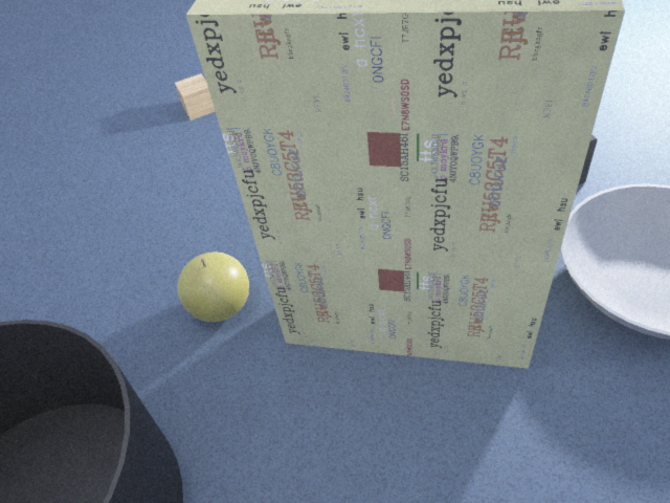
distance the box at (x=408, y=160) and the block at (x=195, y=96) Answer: 46.7 cm.
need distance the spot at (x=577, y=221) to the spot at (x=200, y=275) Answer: 33.0 cm.
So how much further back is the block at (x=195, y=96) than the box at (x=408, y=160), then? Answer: 39.2 cm.
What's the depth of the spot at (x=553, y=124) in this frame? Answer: 29.5 cm.
